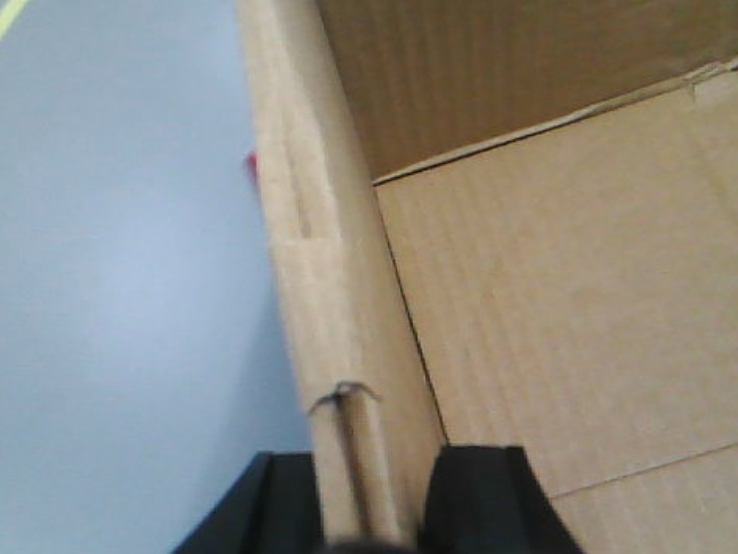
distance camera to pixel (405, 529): 89 mm
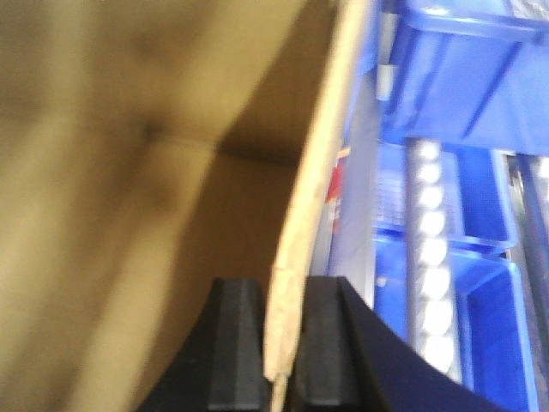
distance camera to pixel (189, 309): 271 mm
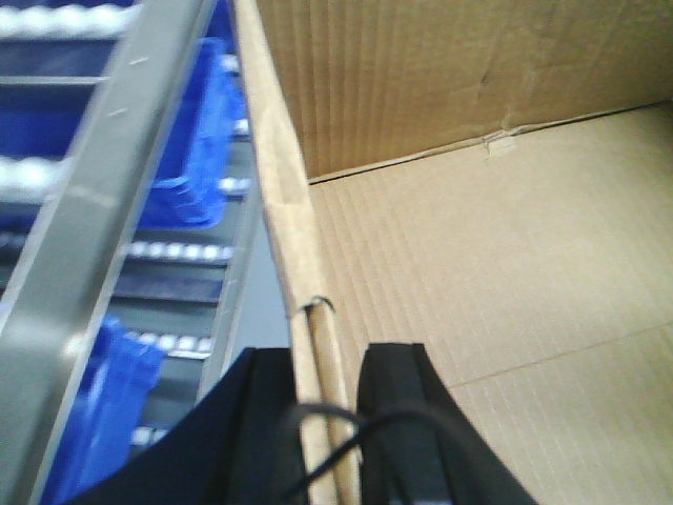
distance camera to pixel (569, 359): 291 mm
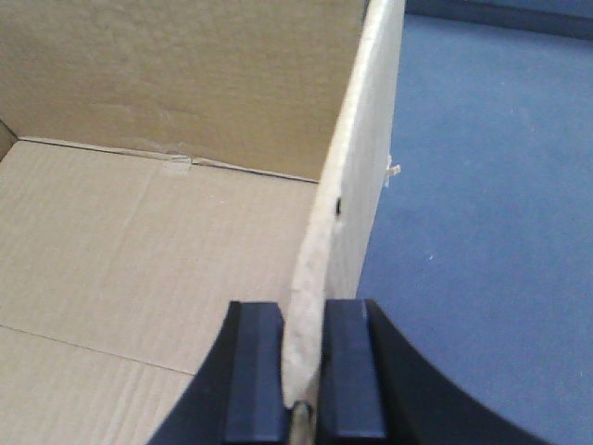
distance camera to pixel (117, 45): 278 mm
